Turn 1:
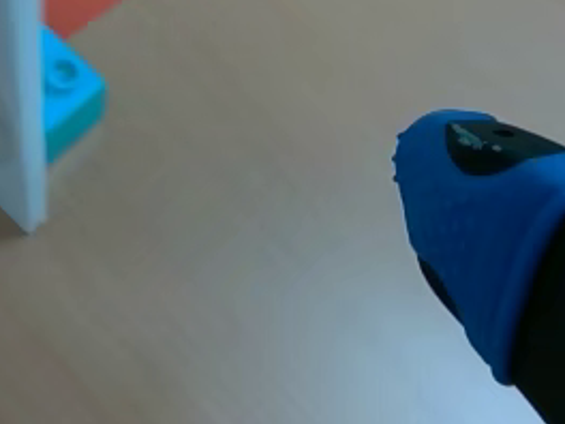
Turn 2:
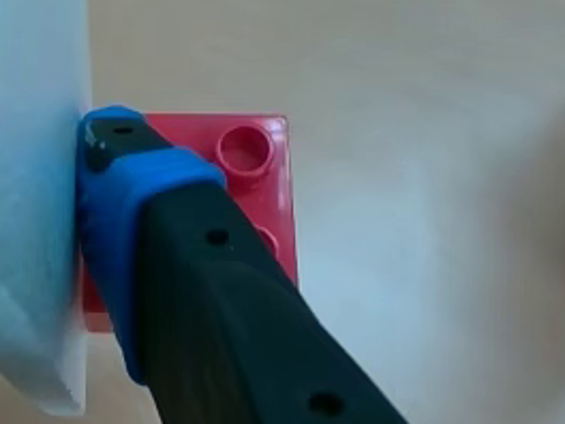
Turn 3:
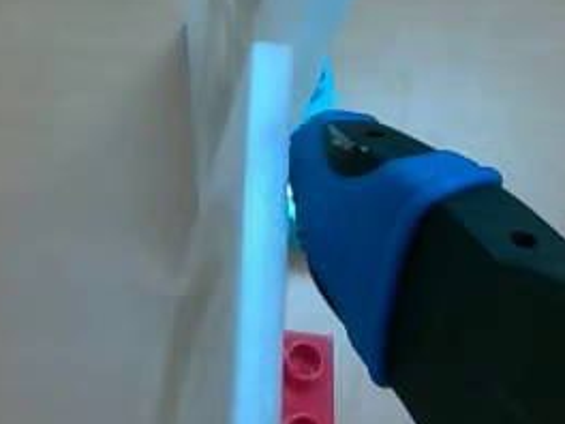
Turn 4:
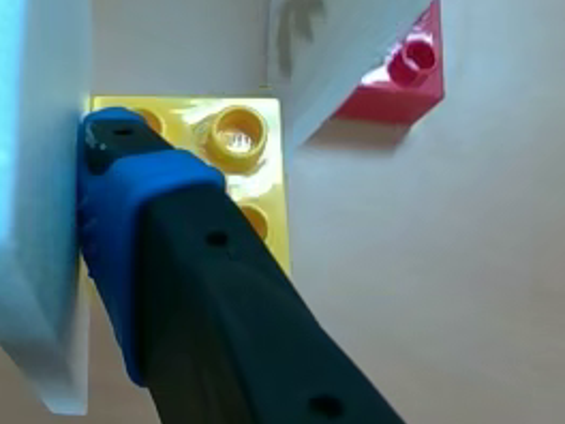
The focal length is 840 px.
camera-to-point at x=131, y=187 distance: 4.0 in
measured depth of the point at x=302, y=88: 7.2 in
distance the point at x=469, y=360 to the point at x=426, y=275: 0.9 in
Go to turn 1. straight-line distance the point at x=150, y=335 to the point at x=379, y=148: 3.2 in
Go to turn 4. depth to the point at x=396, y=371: 8.3 in
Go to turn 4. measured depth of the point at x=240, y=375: 2.8 in
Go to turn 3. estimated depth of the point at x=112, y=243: 9.1 in
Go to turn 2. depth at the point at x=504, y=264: 9.5 in
